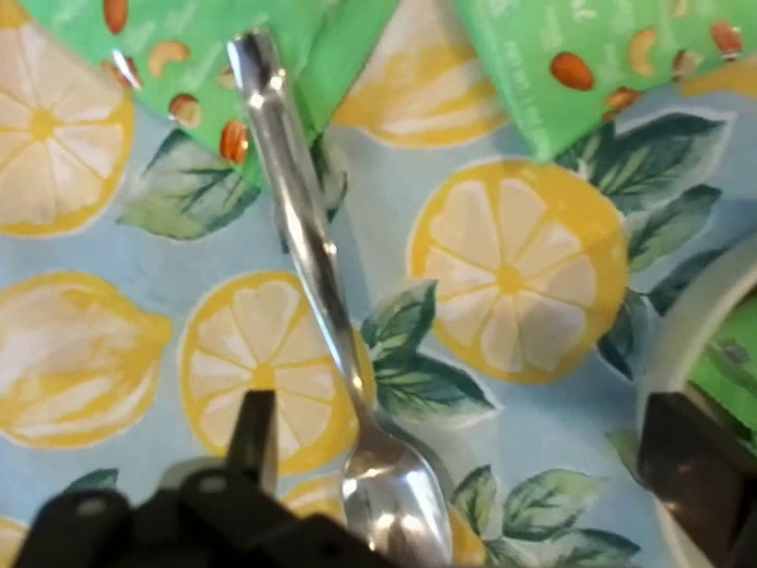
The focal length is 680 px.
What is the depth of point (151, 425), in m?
0.264
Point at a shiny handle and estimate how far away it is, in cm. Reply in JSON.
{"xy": [272, 110], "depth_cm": 22.3}
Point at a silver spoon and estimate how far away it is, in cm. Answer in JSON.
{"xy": [396, 510], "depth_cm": 26.0}
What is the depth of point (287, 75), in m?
0.223
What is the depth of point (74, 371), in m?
0.260
